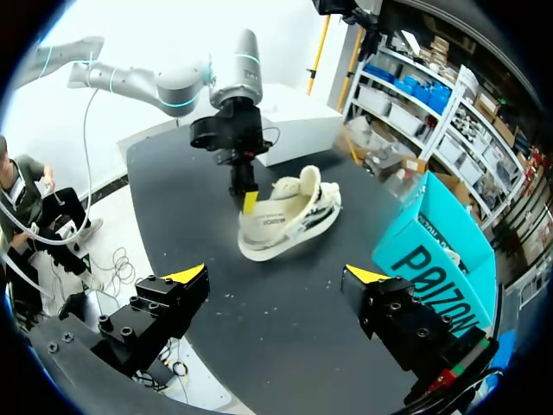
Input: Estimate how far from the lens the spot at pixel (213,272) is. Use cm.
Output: About 30.0 cm.
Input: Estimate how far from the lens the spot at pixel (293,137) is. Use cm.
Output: About 48.9 cm.
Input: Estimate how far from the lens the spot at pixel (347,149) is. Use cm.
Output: About 203.2 cm.
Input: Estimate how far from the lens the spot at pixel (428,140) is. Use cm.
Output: About 145.3 cm.
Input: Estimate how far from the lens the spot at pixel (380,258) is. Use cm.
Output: About 34.6 cm.
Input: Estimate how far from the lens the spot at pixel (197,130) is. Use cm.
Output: About 22.4 cm.
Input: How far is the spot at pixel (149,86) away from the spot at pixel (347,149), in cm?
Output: About 216.6 cm.
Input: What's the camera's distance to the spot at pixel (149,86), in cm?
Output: Somewhere near 22.4 cm.
